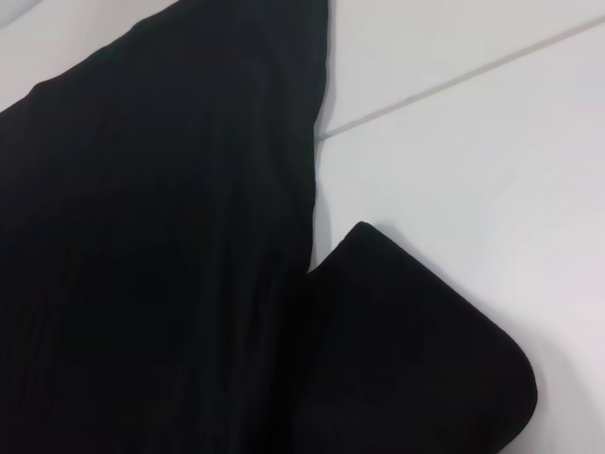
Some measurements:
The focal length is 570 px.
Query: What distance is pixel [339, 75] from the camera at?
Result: From the lens, pixel [339, 75] is about 39.2 centimeters away.
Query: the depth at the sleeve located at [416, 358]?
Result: The camera is separated from the sleeve located at [416, 358] by 24.8 centimeters.
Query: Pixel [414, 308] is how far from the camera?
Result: Relative to the camera, pixel [414, 308] sits at a depth of 26.3 centimeters.
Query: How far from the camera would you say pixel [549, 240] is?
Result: From where the picture was taken, pixel [549, 240] is about 24.1 centimeters away.
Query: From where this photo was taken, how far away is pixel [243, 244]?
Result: Along the camera's viewing axis, pixel [243, 244] is 34.0 centimeters out.
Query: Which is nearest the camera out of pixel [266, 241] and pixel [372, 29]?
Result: Comparing pixel [266, 241] with pixel [372, 29], the nearer to the camera is pixel [266, 241].
